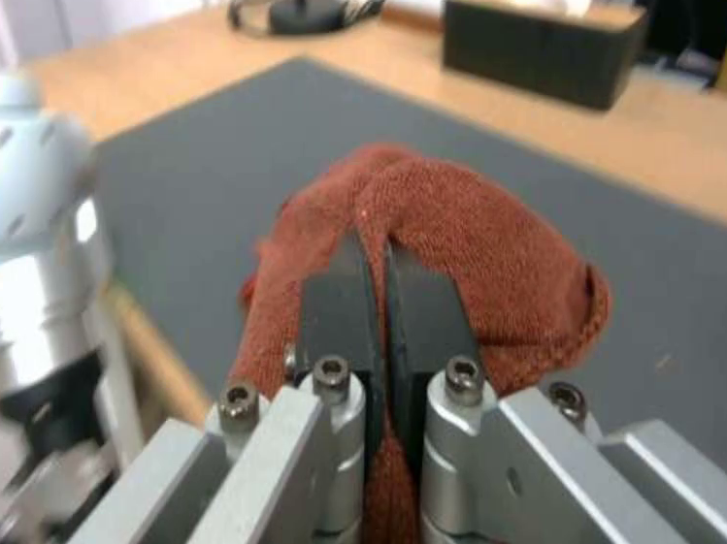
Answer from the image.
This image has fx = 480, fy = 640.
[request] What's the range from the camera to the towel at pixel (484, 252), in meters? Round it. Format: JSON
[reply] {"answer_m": 0.14}
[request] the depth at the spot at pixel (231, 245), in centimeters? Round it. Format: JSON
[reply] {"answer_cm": 40}
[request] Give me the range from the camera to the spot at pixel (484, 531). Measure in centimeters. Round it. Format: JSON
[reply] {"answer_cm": 9}
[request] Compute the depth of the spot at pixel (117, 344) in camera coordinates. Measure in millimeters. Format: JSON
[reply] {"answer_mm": 324}
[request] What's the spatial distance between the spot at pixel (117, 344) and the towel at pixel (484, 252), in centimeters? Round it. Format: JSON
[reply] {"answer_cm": 29}
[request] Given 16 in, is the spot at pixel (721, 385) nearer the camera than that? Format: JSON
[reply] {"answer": true}
